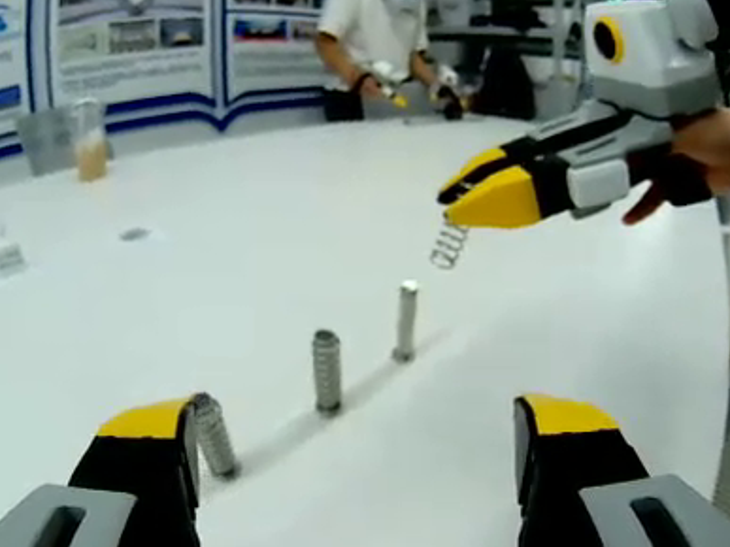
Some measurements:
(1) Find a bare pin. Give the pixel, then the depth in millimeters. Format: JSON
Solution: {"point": [406, 321], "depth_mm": 262}
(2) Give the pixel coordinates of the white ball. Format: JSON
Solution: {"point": null}
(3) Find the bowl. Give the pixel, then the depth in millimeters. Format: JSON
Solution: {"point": null, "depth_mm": null}
